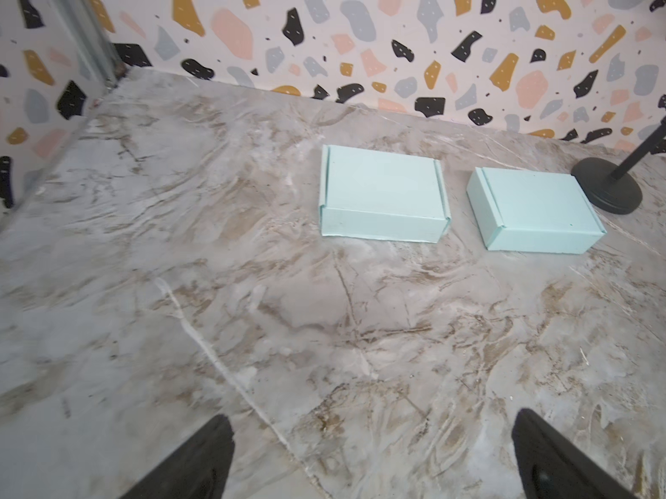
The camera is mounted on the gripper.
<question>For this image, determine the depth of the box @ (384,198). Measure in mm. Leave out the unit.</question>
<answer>338</answer>
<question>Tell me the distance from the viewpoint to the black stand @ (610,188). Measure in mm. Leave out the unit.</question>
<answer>470</answer>
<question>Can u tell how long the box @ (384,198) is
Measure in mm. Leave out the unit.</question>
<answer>156</answer>
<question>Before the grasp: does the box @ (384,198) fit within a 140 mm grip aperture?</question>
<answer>Yes.</answer>
